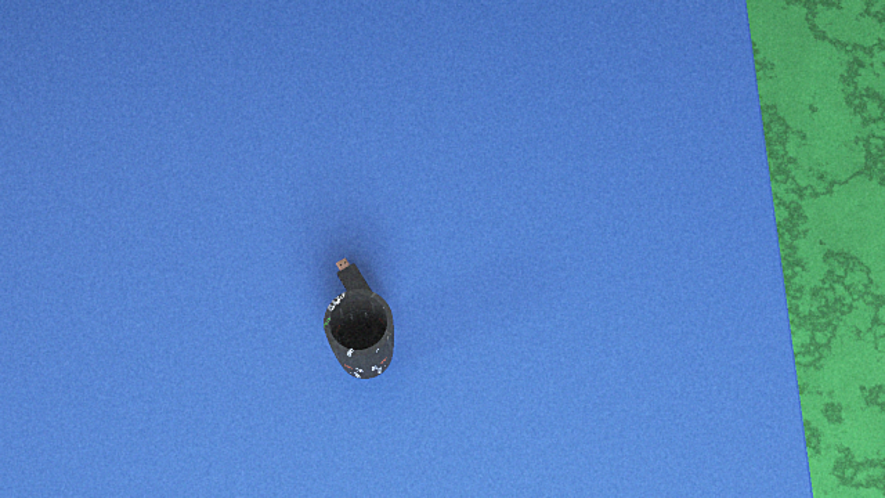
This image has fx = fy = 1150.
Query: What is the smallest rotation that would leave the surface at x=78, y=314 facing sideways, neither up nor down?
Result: About 90°.
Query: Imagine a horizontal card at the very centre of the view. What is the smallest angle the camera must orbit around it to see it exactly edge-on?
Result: About 69°.
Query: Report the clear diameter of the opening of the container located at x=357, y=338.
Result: About 4 centimetres.
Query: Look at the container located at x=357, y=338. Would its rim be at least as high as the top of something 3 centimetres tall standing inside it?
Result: Yes.
